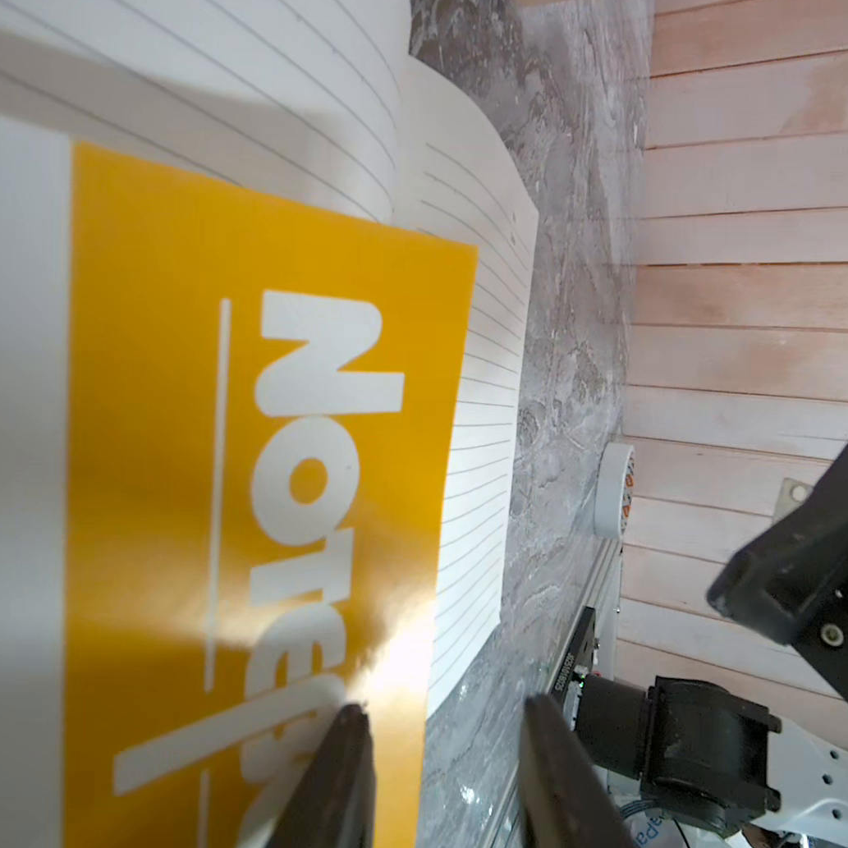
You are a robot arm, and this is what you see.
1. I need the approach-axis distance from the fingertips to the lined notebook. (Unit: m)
0.050
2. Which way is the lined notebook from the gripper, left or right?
left
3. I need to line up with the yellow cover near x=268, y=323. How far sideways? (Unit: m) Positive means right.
-0.022
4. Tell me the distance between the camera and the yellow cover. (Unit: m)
0.067
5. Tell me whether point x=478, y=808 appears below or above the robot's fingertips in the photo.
below
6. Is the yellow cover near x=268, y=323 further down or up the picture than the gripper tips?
up
